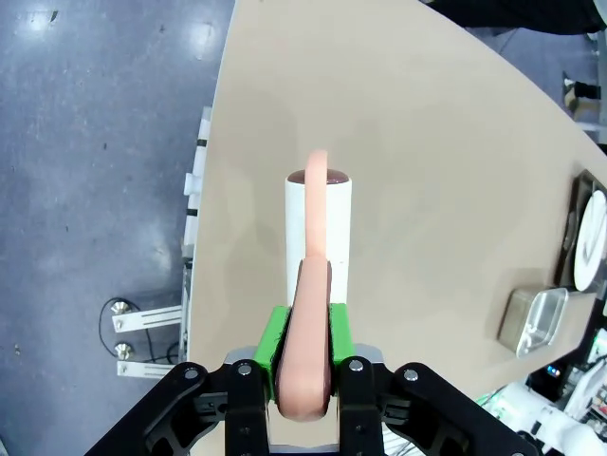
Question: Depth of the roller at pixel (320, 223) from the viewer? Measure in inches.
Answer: Looks like 7.1 in.

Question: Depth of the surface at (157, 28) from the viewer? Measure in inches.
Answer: Looks like 34.7 in.

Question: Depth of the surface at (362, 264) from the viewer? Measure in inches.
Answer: Looks like 14.7 in.

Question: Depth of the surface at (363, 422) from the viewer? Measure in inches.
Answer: Looks like 3.2 in.

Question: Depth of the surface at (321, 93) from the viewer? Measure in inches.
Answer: Looks like 12.4 in.

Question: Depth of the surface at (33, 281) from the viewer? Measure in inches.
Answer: Looks like 34.2 in.

